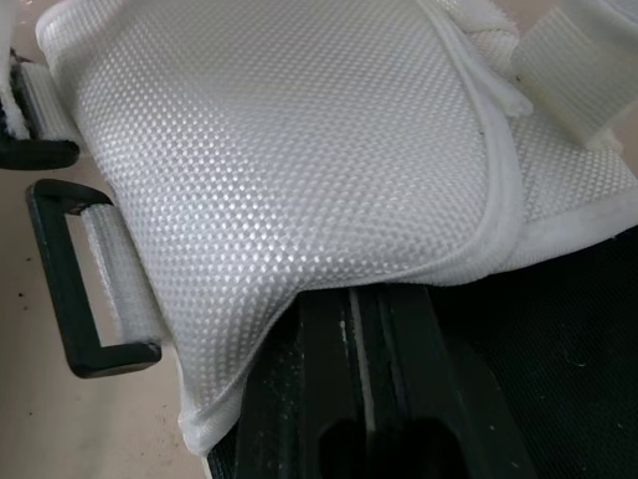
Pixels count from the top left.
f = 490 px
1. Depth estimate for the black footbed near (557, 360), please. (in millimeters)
92
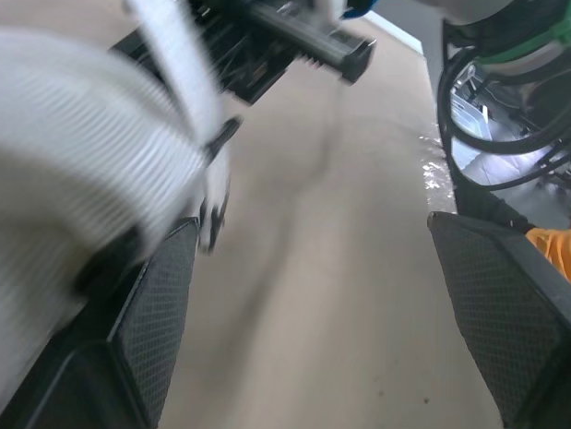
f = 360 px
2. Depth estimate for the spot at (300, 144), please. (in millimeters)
244
